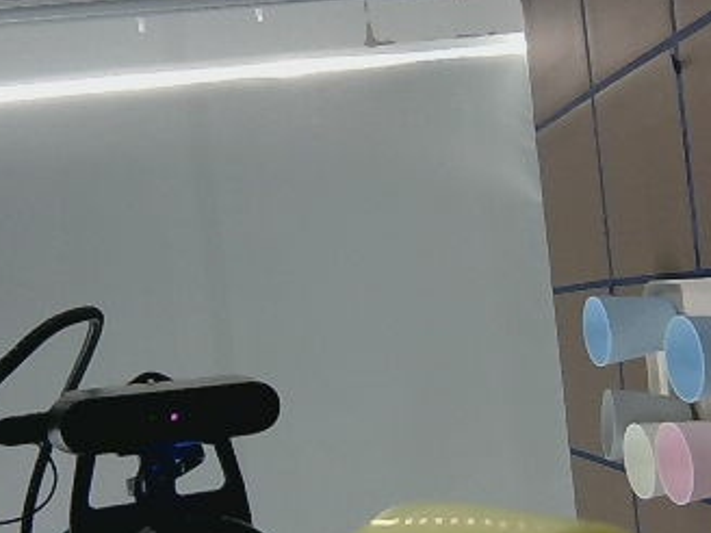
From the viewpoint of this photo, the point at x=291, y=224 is 2.38 m away.
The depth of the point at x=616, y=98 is 1.19 m.
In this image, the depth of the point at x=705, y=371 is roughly 0.85 m.
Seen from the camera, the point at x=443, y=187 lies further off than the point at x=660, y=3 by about 1.35 m.
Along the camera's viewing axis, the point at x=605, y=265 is 1.27 m out.
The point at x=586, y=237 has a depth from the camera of 1.34 m.
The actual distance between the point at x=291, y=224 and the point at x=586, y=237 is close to 1.14 m.
